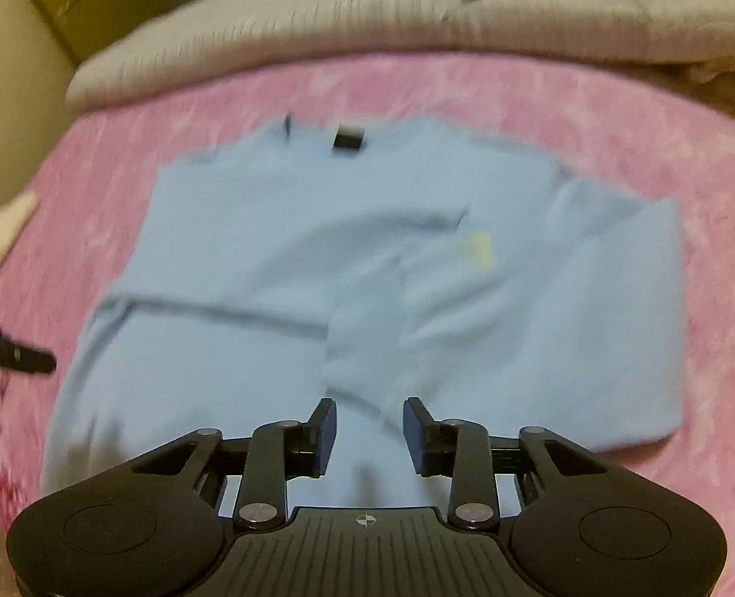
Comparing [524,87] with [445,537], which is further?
[524,87]

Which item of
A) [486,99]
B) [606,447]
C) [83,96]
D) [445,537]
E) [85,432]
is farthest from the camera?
[83,96]

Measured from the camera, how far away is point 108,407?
254mm

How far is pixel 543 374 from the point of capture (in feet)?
0.72

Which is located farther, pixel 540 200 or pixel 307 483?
pixel 540 200

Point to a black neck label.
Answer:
(348, 138)

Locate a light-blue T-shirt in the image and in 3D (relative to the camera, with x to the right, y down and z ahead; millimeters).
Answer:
(317,248), at (-41, -41, 304)

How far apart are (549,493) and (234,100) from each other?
0.61 meters

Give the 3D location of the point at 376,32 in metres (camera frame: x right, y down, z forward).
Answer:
(0.018, -0.429, 0.488)

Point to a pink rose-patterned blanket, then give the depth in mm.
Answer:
(613,116), 338 mm

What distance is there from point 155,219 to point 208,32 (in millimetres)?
463

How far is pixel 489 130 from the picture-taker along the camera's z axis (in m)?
0.35

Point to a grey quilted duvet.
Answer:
[367,27]

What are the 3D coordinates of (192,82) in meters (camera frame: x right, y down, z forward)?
(-0.349, -0.451, 0.607)

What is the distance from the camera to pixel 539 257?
10.44 inches

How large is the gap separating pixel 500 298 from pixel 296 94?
15.81 inches

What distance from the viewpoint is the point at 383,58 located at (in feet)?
1.55

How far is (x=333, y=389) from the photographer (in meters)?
0.24

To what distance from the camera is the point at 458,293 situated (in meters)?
0.26

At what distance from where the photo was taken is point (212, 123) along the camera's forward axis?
476 millimetres

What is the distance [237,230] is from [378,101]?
234mm
